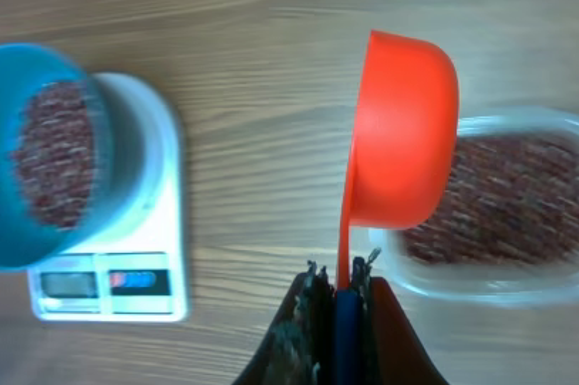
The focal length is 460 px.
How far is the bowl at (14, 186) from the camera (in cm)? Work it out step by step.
Actual size ≈ 16.7 cm
Opposite edges: (14, 44), (14, 269)
Size in the image = 269 - 44 = 225 px
Depth = focal length * actual size / size in the image = 460 * 16.7 / 225 = 34.1 cm
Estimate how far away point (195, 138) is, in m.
0.417
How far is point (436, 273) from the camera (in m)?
0.329
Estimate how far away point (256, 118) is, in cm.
40.6
